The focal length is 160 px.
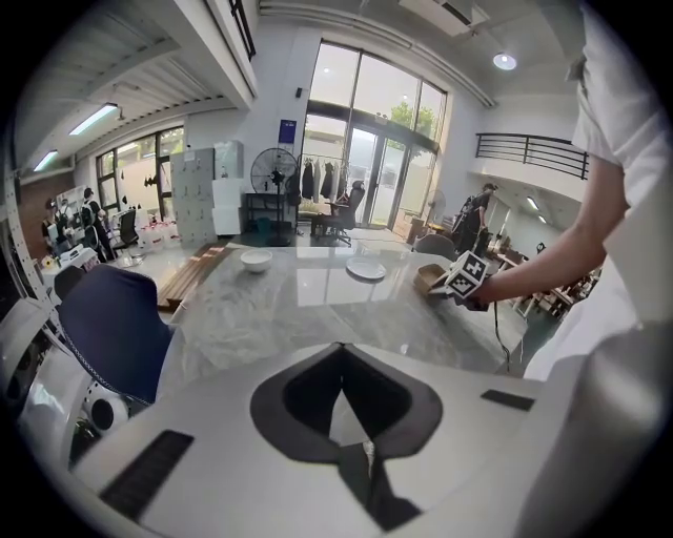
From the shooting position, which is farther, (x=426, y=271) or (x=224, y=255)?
(x=224, y=255)

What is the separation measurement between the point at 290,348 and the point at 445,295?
42.2 cm

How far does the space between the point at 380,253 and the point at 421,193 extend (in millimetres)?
4249

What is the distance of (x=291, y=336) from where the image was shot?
0.310 metres

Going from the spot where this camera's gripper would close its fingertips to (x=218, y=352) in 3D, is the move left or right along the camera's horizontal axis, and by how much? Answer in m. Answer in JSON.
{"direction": "left", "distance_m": 0.240}

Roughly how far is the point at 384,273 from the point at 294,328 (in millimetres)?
383

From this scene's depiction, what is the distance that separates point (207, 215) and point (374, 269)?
320.4 cm

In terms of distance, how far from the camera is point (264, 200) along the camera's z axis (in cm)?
275.8

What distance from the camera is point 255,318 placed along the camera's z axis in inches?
13.03

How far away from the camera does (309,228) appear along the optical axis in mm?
3420

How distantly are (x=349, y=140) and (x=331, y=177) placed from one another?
40.14 inches

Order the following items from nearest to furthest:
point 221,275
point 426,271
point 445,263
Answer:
point 221,275 < point 426,271 < point 445,263

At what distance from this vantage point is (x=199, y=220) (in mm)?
2307

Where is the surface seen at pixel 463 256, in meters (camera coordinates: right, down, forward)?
(0.306, -0.027, 0.332)

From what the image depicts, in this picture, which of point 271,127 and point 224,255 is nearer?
point 224,255

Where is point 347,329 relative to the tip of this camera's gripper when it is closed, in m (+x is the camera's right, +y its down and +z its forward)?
(0.012, 0.088, 0.239)

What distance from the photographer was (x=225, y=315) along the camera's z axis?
0.318 metres

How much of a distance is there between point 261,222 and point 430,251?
8.773 feet

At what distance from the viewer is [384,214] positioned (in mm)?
4025

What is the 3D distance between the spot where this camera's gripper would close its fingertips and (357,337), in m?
0.246

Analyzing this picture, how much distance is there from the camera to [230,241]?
2389 millimetres

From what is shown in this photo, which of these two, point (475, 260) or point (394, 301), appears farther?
point (394, 301)

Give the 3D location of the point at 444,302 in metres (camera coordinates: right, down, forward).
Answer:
(0.367, 0.119, 0.487)

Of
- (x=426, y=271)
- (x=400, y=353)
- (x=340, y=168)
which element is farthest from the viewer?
(x=340, y=168)

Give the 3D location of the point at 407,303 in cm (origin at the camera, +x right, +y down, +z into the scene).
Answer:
(21.1, 10.9, 46.0)

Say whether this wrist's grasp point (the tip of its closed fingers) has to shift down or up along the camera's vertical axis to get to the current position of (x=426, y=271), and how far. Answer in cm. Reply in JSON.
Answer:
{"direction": "up", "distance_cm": 3.9}

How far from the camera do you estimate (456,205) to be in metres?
3.902
